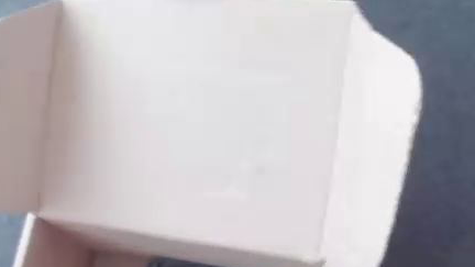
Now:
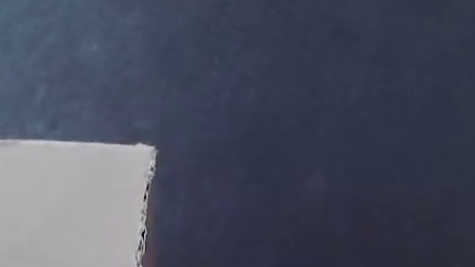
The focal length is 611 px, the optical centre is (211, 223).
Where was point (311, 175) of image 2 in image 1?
hidden
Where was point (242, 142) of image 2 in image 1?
hidden
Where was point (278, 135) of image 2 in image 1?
hidden
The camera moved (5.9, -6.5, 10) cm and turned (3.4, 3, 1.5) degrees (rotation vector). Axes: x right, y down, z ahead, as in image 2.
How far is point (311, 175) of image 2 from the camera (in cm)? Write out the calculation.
Same point in image 1: hidden, so can't triangulate
Depth by eye ≈ 32.0 cm
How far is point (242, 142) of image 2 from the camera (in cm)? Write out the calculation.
Same point in image 1: hidden, so can't triangulate
Depth by eye ≈ 33.5 cm
